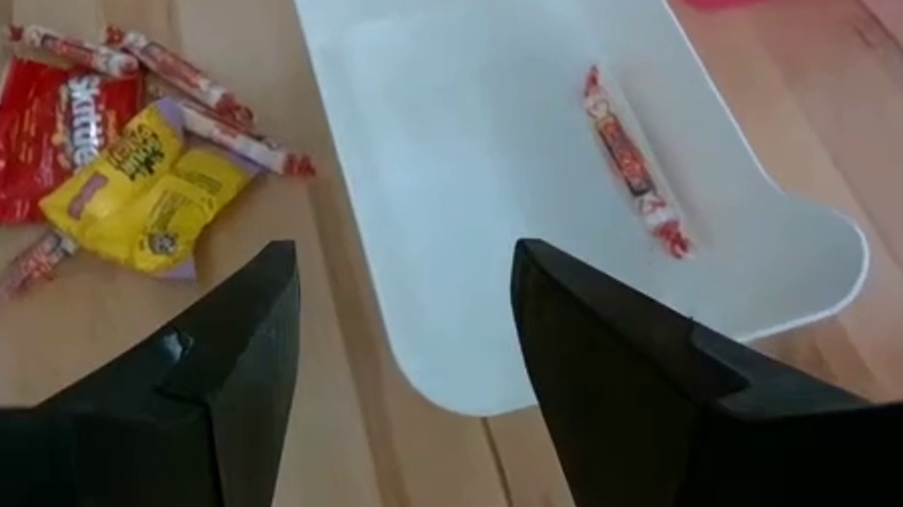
From one end to the other, the yellow packet @ <145, 151> is roughly 7 centimetres.
The thin red-and-white candy stick @ <167, 65> appears at a camera distance of 31 centimetres.
The camera is separated from the white bin @ <465, 15> by 31 centimetres.
